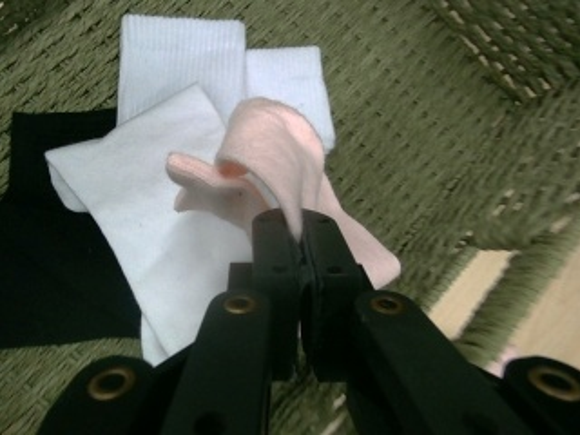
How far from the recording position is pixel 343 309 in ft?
0.27

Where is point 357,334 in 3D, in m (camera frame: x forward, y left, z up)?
(0.071, -0.012, -0.021)

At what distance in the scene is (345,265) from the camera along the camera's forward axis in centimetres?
8.4

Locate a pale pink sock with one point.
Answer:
[278, 154]

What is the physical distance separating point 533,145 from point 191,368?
230mm

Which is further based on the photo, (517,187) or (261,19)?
(261,19)

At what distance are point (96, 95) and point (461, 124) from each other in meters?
0.23

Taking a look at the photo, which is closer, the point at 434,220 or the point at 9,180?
the point at 9,180

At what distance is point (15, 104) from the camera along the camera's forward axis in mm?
197

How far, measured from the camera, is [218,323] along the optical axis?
0.218ft

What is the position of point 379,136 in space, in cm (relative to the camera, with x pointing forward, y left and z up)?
(26.0, -5.7, 5.2)

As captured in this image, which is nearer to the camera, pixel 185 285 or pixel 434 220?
pixel 185 285

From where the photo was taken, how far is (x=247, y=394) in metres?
0.05

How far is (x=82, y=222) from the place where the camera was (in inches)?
7.38

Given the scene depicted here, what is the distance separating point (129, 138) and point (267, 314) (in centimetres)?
14.8

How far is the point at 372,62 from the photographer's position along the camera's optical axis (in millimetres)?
265

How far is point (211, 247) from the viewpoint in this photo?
7.54 inches
